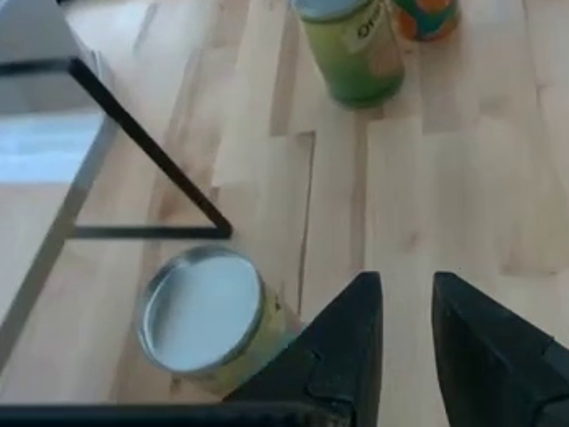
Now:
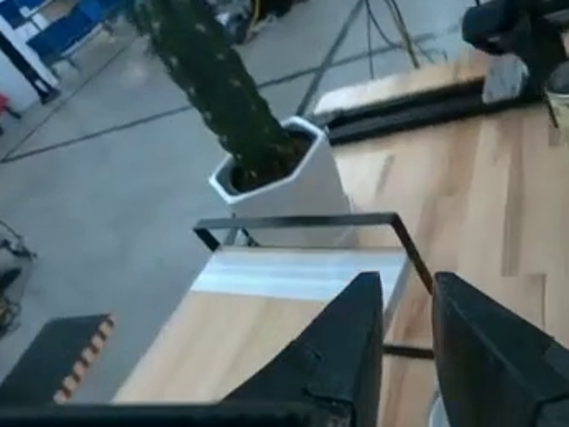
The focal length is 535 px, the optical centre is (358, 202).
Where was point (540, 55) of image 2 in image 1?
out of view
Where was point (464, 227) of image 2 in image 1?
[233, 84]
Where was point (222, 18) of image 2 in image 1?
out of view
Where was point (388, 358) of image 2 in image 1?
[142, 243]
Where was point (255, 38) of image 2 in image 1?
out of view
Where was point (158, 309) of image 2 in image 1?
out of view
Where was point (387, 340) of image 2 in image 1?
[141, 222]
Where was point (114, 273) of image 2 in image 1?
out of view
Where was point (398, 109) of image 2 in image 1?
out of view
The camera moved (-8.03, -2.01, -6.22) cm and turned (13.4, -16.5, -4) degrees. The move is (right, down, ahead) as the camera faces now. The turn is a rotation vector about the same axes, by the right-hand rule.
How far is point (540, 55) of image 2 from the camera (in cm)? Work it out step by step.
In image 1: out of view, so can't triangulate
Depth ~ 38.8 cm
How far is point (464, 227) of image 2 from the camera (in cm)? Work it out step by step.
In image 1: (233, 84)
Lens distortion: small
Without the rotation = (233, 84) rotated by (-13.4, 16.5, 4) degrees = (395, 210)
Disparity in x = 395 - 464 = -69 px
Pixels from centre = 395 - 358 = 37 px
Depth = (focal length * move right - pixels from centre * move ahead) / disparity = (535 * (-8.03) - 37 * (-6.22)) / (-69) = (-4296.05 - (-230.14)) / (-69) = -4065.91 / (-69) = 58.9 cm
